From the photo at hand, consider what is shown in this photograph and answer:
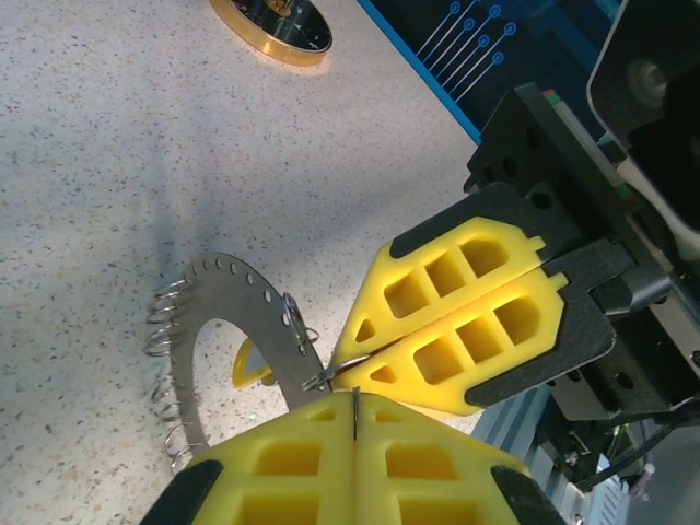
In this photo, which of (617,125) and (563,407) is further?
(563,407)

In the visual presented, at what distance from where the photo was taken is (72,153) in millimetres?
284

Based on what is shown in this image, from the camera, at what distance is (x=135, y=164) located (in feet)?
1.00

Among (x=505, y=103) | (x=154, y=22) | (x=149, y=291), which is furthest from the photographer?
(x=154, y=22)

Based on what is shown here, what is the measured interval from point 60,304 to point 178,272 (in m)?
0.07

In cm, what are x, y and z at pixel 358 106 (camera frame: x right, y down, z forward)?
(1.0, -19.3, 52.9)

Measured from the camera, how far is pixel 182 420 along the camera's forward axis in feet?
0.78

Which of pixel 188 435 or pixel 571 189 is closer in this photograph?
pixel 571 189

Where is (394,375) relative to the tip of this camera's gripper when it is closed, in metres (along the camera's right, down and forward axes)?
(0.010, -0.005, 0.018)

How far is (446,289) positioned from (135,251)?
0.23 metres

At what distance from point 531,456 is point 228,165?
1.217ft

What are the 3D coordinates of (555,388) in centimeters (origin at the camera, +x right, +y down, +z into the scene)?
(7.5, 4.7, 15.5)

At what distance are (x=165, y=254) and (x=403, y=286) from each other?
21.6cm

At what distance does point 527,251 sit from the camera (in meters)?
0.11

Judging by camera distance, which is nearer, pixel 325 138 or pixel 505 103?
pixel 505 103

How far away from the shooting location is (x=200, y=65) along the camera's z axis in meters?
0.40

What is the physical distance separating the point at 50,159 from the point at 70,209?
4.0 cm

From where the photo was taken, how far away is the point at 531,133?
0.411 ft

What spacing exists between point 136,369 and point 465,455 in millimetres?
223

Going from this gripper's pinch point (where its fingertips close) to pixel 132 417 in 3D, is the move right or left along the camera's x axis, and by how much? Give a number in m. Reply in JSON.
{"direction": "left", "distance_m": 0.117}

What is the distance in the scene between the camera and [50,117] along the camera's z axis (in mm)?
288

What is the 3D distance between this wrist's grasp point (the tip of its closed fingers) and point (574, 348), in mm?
56

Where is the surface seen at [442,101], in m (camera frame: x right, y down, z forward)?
(0.155, -0.270, 0.712)

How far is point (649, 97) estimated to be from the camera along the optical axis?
0.271 feet

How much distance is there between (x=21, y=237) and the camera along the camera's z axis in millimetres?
240

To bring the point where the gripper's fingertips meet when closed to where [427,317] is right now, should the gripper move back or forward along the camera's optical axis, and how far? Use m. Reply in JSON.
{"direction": "forward", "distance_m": 0.018}

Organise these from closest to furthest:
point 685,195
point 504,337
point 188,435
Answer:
point 685,195, point 504,337, point 188,435
